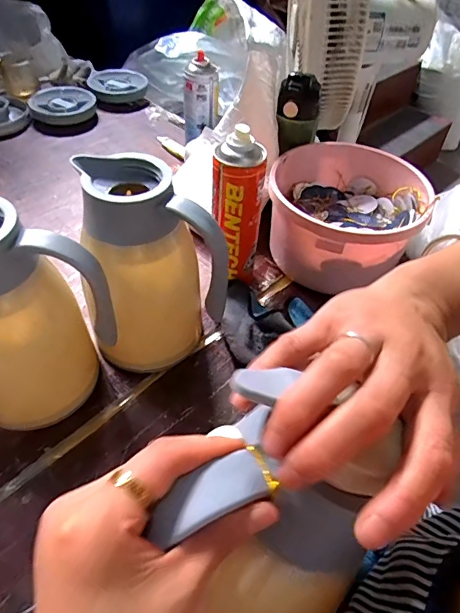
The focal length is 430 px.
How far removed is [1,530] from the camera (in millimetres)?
421

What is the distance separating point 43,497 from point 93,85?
0.958 metres

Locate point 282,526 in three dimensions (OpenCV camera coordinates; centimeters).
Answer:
(2.5, 10.6, 20.8)

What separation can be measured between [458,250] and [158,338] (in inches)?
13.60

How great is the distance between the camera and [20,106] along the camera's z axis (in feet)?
3.180

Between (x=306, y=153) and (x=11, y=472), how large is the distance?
58.2 centimetres

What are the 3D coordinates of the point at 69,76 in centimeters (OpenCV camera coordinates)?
(-37.7, -54.1, 102.4)

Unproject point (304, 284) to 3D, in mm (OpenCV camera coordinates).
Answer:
(111, -33, 644)

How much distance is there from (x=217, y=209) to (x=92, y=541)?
0.436 m

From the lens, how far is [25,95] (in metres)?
0.973

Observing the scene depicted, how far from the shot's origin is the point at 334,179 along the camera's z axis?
0.713 m

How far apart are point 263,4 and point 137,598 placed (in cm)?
236.2

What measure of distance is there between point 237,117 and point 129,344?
378 mm

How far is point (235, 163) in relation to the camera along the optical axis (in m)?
0.501

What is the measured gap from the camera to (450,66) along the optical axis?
205.3 cm

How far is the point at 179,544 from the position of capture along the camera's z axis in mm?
185

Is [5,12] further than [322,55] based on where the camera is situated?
Yes

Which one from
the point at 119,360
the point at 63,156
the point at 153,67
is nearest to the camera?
the point at 119,360

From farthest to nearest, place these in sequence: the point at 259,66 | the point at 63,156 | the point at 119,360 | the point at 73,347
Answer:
the point at 63,156 → the point at 259,66 → the point at 119,360 → the point at 73,347

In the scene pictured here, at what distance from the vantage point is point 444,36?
191.7 centimetres

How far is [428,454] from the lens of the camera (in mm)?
181

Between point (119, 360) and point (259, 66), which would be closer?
point (119, 360)

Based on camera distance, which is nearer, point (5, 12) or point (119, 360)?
point (119, 360)
